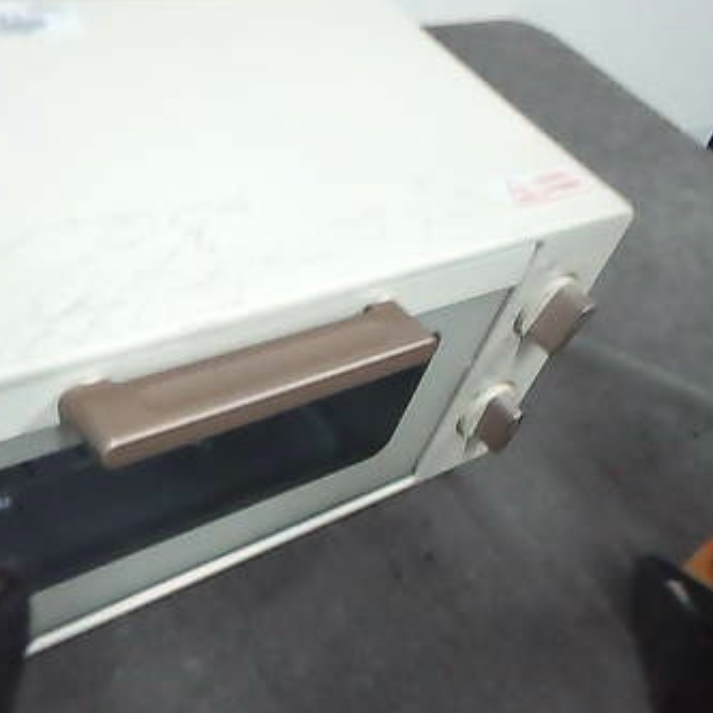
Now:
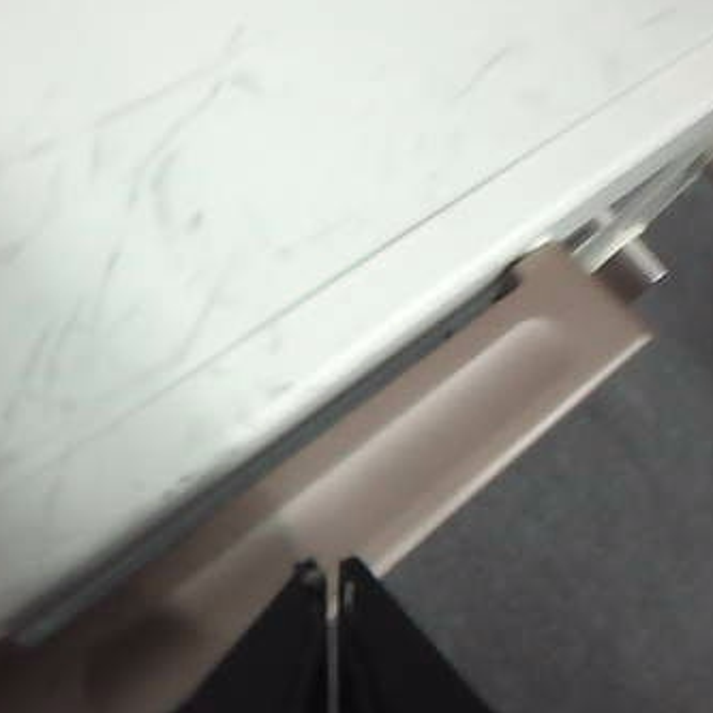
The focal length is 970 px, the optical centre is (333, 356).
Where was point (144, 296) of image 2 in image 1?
[184, 266]
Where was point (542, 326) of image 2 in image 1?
[378, 327]
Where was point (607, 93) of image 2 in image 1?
[422, 234]
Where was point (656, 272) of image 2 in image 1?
[520, 416]
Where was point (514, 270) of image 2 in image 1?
[370, 307]
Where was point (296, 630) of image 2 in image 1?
on the gripper
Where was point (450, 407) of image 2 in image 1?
[324, 347]
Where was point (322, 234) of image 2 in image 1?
[267, 260]
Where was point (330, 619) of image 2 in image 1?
on the gripper
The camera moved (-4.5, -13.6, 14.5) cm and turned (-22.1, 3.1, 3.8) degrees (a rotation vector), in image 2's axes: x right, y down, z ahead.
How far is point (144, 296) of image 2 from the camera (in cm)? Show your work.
Same point in image 1: (184, 266)
Lens distortion: small
With the camera's turn undone = (184, 266) rotated by (22.1, -3.1, -3.8) degrees = (88, -136)
Parallax in y = -136 − 296 = -432 px
Pixels from centre = -136 − 356 = -492 px
Depth = (focal length × move down − pixels from centre × move ahead) ÷ parallax = (970 × (-13.6) − (-492) × 14.5) ÷ (-432) = (-13192 − (-7134)) ÷ (-432) = -6058 ÷ (-432) = 14.0 cm
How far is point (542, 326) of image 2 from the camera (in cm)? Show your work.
Same point in image 1: (378, 327)
Lens distortion: small
With the camera's turn undone = (378, 327) rotated by (22.1, -3.1, -3.8) degrees = (311, -73)
Parallax in y = -73 − 326 = -399 px
Pixels from centre = -73 − 356 = -429 px
Depth = (focal length × move down − pixels from centre × move ahead) ÷ parallax = (970 × (-13.6) − (-429) × 14.5) ÷ (-399) = (-13192 − (-6220.5)) ÷ (-399) = -6971.5 ÷ (-399) = 17.5 cm
